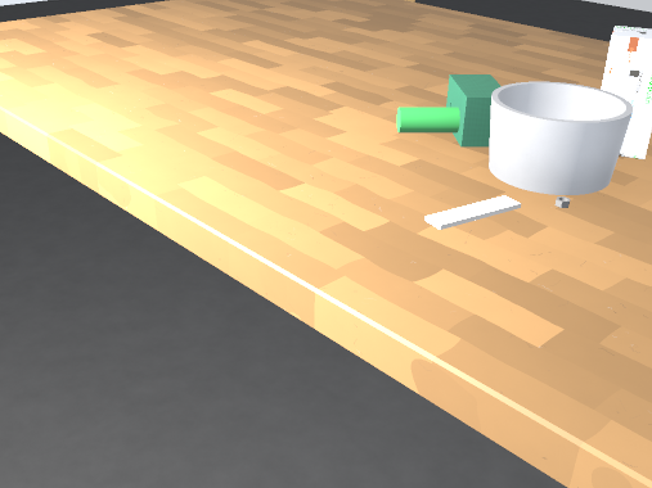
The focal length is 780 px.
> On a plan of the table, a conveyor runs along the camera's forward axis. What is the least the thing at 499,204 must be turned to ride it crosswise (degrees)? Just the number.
32
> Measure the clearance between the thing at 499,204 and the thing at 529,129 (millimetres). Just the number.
27
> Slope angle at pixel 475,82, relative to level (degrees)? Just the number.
0
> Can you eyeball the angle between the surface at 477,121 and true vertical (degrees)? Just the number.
0
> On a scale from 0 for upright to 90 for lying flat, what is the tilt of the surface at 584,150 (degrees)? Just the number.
5
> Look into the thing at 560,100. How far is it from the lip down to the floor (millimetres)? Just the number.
57
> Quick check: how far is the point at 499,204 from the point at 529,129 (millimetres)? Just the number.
63
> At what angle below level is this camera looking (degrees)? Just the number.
27
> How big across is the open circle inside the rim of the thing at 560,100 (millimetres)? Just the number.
98
